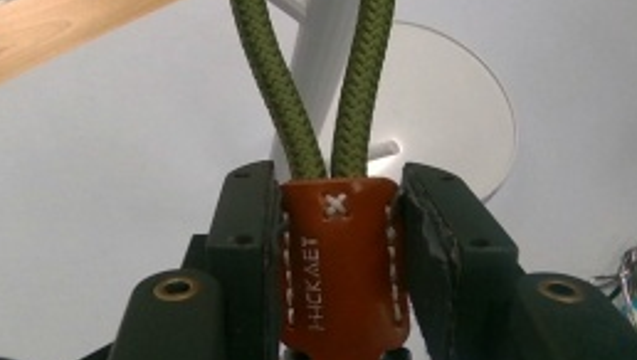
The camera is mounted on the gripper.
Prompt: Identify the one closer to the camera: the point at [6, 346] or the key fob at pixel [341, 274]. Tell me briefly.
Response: Closer: the key fob at pixel [341, 274]

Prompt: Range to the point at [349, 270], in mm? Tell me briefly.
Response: Roughly 96 mm from the viewpoint.

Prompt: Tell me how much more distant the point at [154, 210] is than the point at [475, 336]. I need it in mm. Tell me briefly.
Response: by 257 mm

